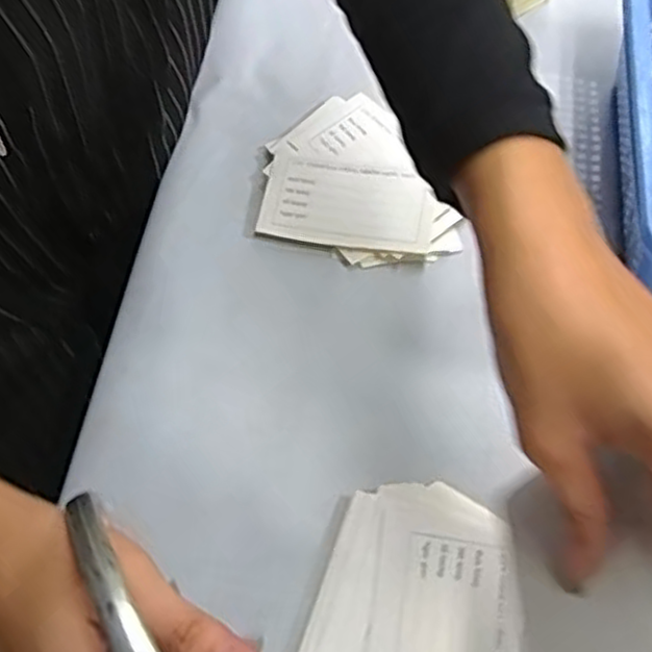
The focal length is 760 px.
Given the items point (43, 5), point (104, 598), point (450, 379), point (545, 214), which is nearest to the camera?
point (104, 598)

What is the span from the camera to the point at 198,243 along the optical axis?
0.458 metres

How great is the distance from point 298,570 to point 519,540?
0.117 metres

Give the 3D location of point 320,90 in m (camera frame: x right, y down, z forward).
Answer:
(-0.004, -0.156, 0.501)

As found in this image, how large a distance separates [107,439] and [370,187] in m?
0.210

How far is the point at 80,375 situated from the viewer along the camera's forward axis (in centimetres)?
52.8

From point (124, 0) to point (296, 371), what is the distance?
217mm

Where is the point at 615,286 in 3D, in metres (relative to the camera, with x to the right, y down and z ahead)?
(0.088, -0.012, 0.236)

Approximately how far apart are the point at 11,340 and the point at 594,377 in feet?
1.253

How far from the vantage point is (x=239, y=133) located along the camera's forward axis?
1.618 feet

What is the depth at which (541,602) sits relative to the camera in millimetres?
277

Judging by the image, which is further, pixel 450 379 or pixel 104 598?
pixel 450 379

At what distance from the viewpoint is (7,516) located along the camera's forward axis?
0.257 metres

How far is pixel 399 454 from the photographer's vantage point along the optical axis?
40.3 cm

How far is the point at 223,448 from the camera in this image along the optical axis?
1.325 ft

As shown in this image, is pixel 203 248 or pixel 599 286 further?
pixel 203 248

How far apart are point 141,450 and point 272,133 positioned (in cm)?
21.8

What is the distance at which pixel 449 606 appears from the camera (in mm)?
355

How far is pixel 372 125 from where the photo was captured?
48.0cm

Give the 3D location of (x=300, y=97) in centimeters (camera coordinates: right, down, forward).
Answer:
(-1.7, -15.1, 50.0)

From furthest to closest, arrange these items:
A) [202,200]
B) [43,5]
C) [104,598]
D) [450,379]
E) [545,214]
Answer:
[202,200] → [450,379] → [43,5] → [545,214] → [104,598]

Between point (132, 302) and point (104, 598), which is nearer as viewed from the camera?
point (104, 598)

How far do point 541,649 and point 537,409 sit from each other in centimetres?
9.2
